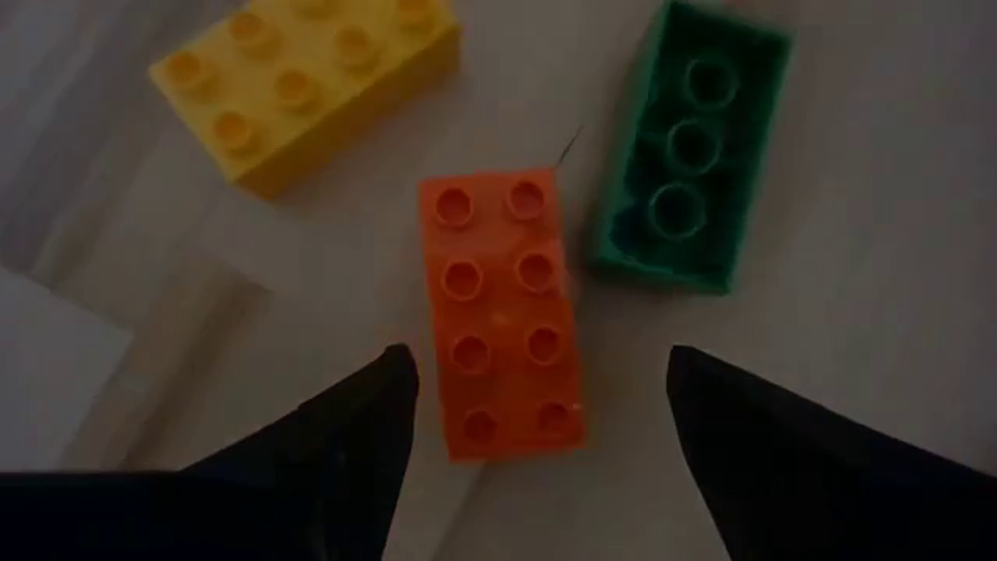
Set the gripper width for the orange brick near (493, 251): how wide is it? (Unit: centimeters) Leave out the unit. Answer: 3.0
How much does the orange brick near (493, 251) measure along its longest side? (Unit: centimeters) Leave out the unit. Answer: 6.3
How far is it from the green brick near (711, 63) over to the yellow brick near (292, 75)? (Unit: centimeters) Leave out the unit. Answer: 9.6
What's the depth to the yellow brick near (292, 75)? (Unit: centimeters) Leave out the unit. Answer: 11.2
